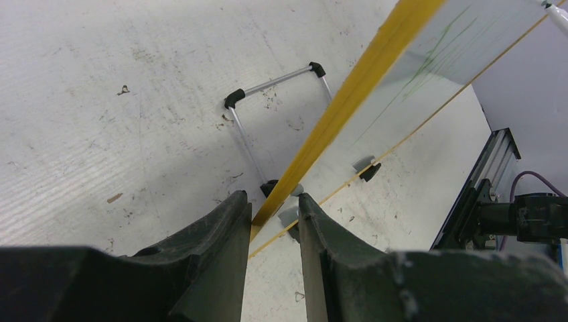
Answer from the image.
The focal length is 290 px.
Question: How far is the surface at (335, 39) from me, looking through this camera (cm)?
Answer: Approx. 41.2 cm

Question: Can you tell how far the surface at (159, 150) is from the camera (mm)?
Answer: Approx. 257 mm

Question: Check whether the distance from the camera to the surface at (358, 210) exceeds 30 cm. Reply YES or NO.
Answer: YES

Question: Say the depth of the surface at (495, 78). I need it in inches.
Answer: Approx. 27.2 in

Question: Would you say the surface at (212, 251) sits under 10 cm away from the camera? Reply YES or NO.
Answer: YES

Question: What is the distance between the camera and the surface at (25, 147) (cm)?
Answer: Approx. 20.6 cm

